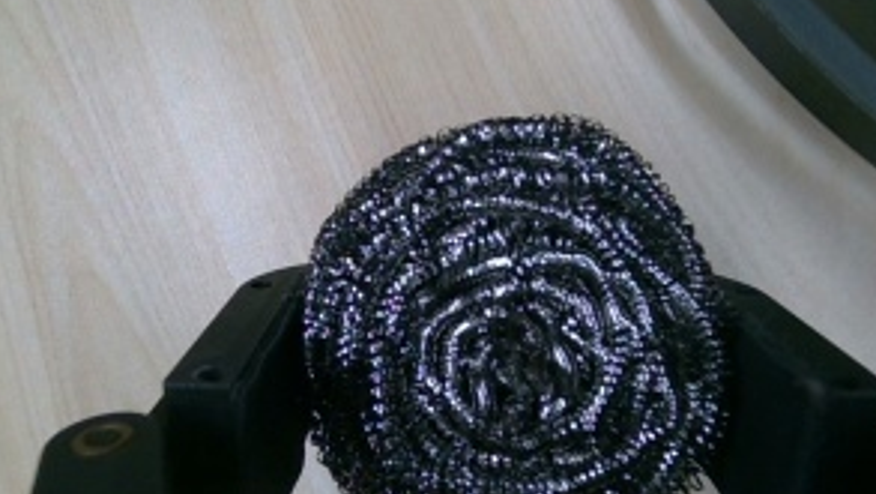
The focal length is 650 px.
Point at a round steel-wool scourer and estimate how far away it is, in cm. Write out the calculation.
Location: (512, 324)
Edge pixels: (309, 357), (718, 332)
Size in pixels = sqrt((718 - 309)**2 + (357 - 332)**2) = 410 px
Actual size ~ 4.6 cm
Depth = focal length * actual size / size in pixels = 650 * 4.6 / 410 = 7.3 cm
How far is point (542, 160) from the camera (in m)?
0.070
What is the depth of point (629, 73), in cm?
15.2
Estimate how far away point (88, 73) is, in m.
0.168
